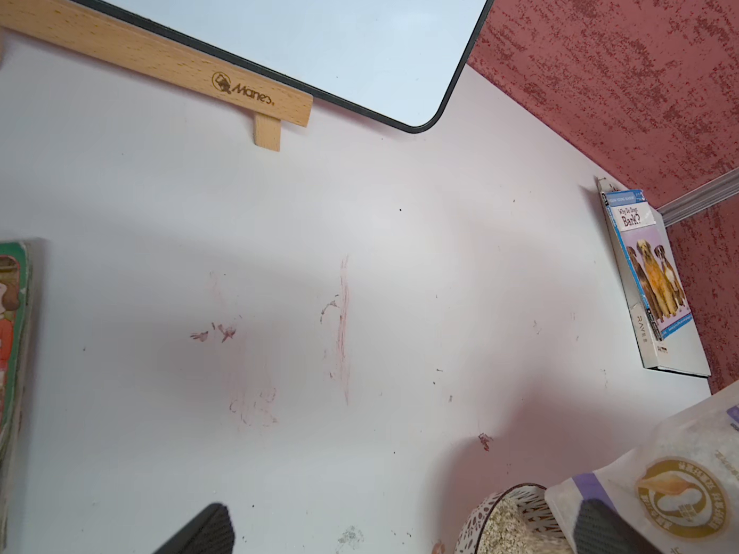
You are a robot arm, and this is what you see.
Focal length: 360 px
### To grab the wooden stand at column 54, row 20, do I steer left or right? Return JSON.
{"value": "left"}

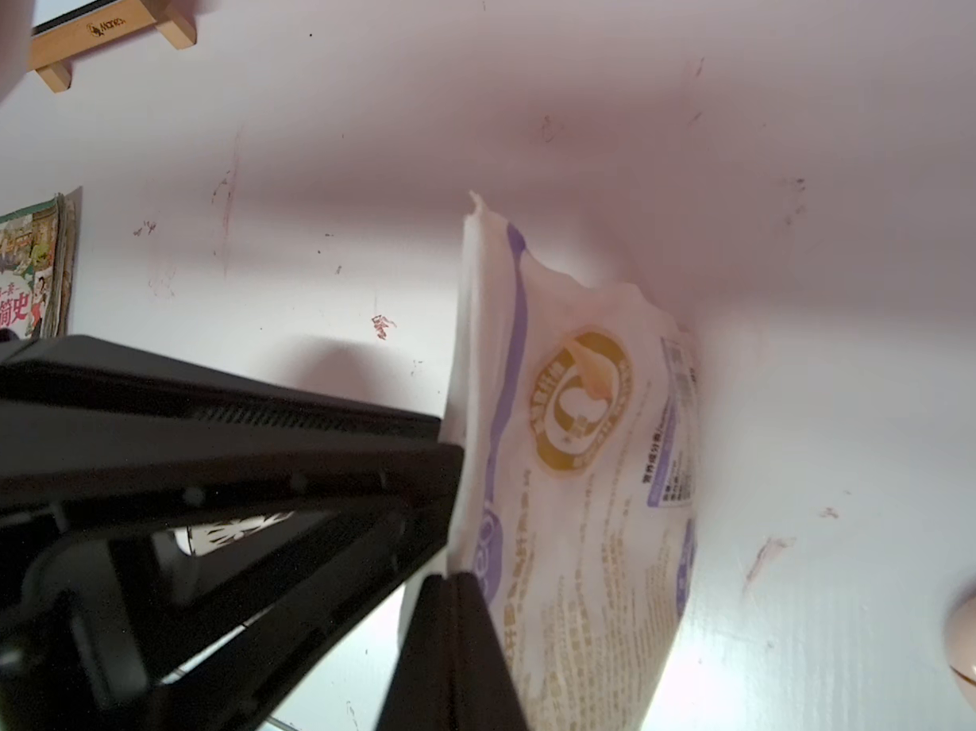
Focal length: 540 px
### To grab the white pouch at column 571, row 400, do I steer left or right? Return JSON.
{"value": "right"}

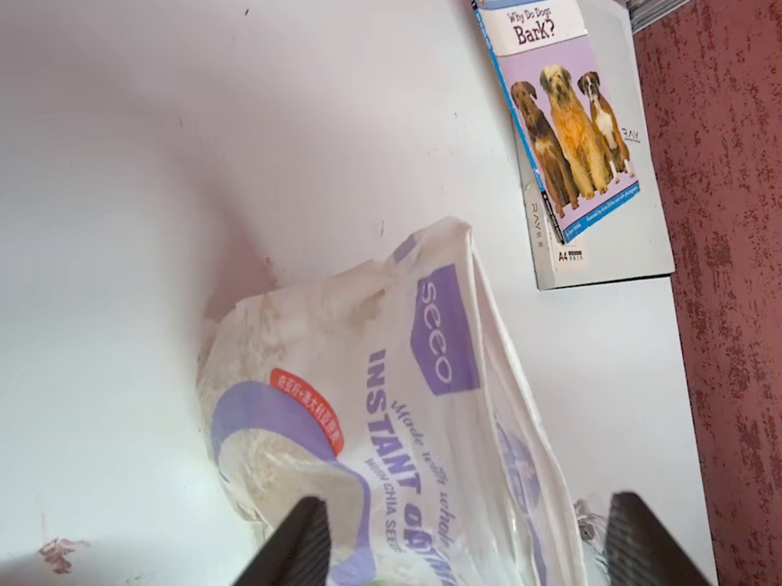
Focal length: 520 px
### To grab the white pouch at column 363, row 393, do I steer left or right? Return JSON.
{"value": "left"}

